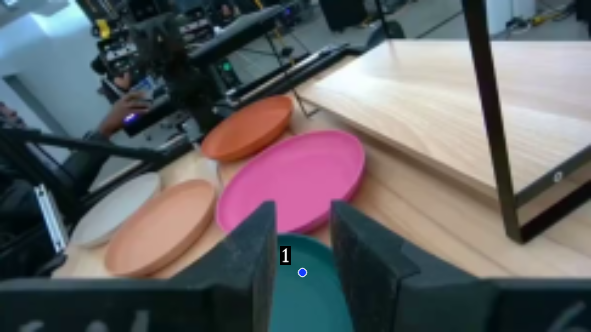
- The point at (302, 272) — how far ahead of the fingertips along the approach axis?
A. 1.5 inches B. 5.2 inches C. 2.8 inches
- B.
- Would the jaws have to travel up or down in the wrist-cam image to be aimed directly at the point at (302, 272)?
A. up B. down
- B.
